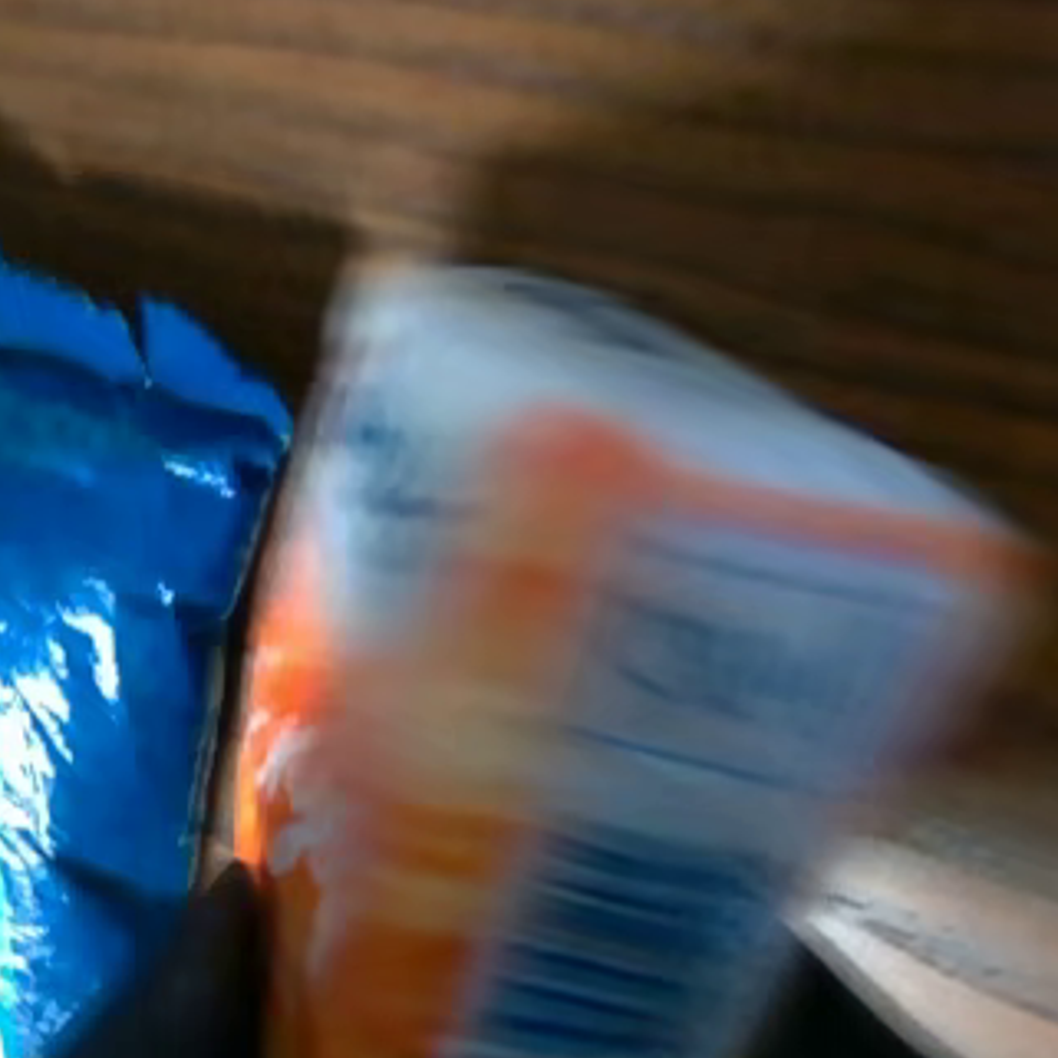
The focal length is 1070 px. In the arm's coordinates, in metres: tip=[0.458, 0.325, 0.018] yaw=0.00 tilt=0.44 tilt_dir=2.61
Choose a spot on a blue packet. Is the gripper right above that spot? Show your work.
Blue packet: pixel (24, 456)
Spot straight below the gripper: (439, 941)
Offset right in the image ~ -0.038 m
Offset up in the image ~ 0.042 m
Image right, in the arm's axes = (cos(yaw), sin(yaw)) = (cos(0.00), sin(0.00)) = (1.000, 0.000)
Image up, in the arm's axes = (-sin(yaw), cos(yaw)) = (0.000, 1.000)
Move = offset right * image right + offset up * image up = -0.038 * (1.000, 0.000) + 0.042 * (0.000, 1.000) = (-0.038, 0.042) m
Goal = tip + move = (0.458, 0.325) + (-0.038, 0.042) = (0.420, 0.367) m
Distance to move = sqrt((-0.038)**2 + 0.042**2) = 0.057 m
Lined up (within 0.02 m)? 0.057 >= 0.02, so no
